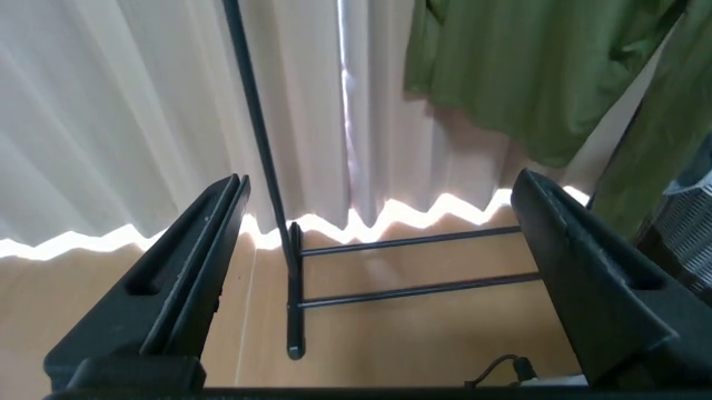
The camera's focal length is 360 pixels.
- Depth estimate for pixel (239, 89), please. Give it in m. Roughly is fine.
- Looks like 0.75m.
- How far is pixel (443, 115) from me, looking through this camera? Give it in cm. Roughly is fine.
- Roughly 84cm.
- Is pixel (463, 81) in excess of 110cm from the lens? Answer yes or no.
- No.
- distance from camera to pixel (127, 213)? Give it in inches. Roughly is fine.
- Approximately 41in.
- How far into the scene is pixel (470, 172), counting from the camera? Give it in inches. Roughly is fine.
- Close to 39in.
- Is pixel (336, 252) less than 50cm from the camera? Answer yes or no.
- No.
